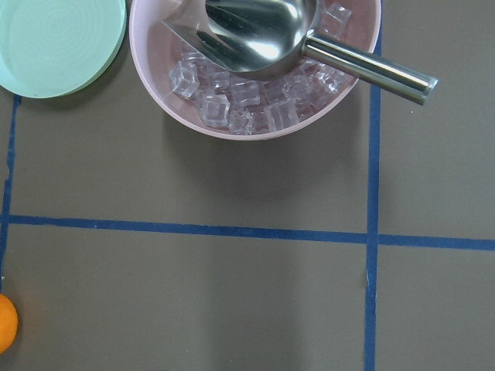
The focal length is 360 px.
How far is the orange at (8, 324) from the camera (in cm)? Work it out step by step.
True size ≈ 4.9 cm
Edge pixels: (8, 299), (8, 346)
Size in pixels = 346 - 299 = 47 px
Distance from the camera = focal length * true size / size in pixels = 360 * 4.9 / 47 = 37.5 cm
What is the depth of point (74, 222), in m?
0.40
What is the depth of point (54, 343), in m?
0.39
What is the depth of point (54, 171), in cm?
40.4
